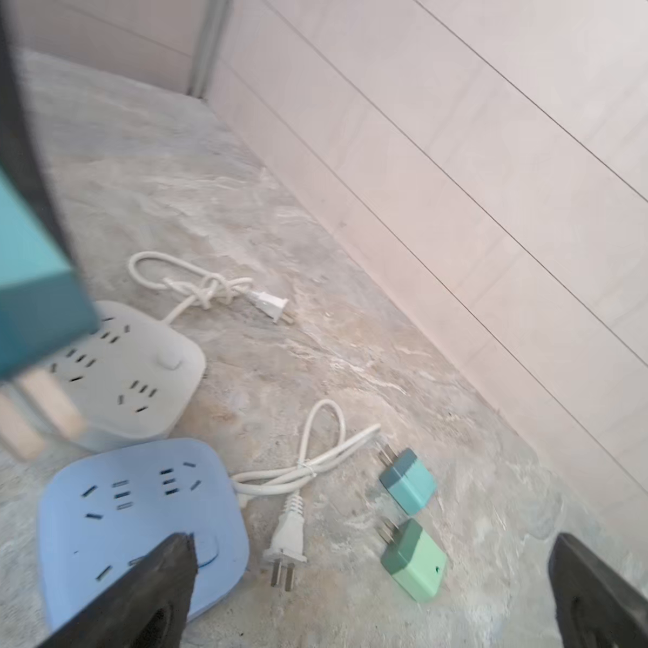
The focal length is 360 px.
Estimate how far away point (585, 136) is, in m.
0.478
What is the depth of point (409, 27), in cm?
54.4
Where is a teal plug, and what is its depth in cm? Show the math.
Location: (407, 480)
Edges: (382, 449), (426, 503)
Size in pixels = √((426 − 382)² + (503 − 449)²) = 70 px
Real size ≈ 7.1 cm
Distance = focal length × real size ÷ size in pixels = 360 × 7.1 ÷ 70 = 36.5 cm
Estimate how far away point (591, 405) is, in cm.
56.0
